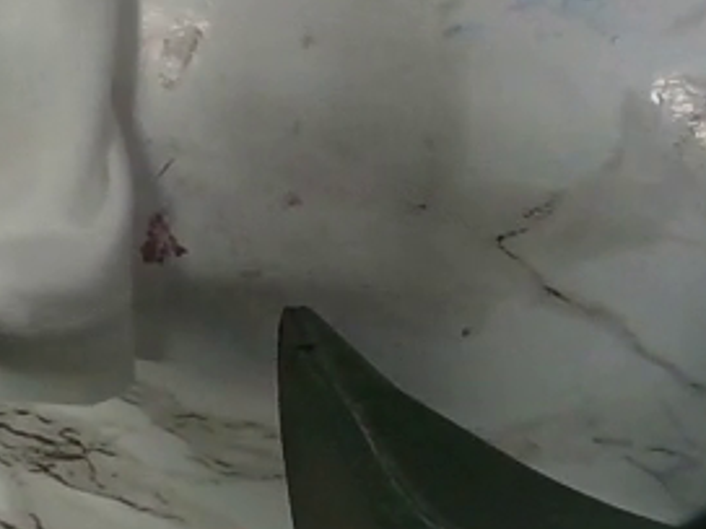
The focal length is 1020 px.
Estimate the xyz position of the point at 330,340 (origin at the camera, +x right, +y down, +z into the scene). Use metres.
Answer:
(-0.003, 0.009, 0.130)

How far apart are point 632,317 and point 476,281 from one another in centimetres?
2.1

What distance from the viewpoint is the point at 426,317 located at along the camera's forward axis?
0.153 meters

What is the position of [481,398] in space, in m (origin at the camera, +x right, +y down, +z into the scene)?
(0.018, 0.019, 0.157)

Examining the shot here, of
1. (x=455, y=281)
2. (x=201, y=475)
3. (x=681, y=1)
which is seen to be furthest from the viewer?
(x=201, y=475)

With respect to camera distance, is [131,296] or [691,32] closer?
[691,32]

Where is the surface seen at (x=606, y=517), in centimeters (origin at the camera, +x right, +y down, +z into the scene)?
(1.8, 1.8, 8.0)

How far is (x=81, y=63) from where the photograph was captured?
0.135 metres

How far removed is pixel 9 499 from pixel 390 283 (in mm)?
87

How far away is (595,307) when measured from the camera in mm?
148

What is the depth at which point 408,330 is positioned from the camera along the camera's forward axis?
0.506 feet

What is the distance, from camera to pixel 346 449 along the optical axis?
0.313 ft

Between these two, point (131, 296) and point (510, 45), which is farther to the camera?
point (131, 296)

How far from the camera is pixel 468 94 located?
137 mm

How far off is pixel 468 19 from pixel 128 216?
56 millimetres

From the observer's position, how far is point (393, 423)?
101 millimetres

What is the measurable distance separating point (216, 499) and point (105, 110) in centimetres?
7.1

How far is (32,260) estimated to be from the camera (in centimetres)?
14.3

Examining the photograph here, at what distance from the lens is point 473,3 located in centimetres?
13.2

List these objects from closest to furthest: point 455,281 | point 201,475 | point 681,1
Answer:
point 681,1, point 455,281, point 201,475

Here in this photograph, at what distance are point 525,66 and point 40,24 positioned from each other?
0.064 m

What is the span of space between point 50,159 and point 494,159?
0.061 m

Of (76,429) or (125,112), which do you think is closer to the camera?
(125,112)
